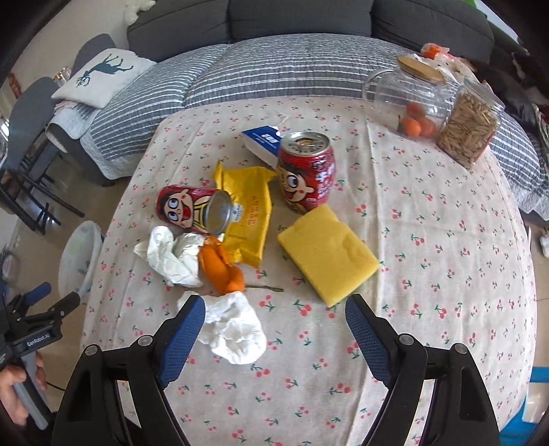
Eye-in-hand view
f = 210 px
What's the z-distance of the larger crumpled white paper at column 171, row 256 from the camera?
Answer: 7.6 in
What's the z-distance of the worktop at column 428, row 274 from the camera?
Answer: 7.4 in
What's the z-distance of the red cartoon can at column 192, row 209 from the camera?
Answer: 8.1 in
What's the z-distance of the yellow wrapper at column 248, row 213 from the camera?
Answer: 9.6 in
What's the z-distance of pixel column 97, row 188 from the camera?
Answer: 34.2 in
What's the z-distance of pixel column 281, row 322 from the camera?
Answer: 7.7 in
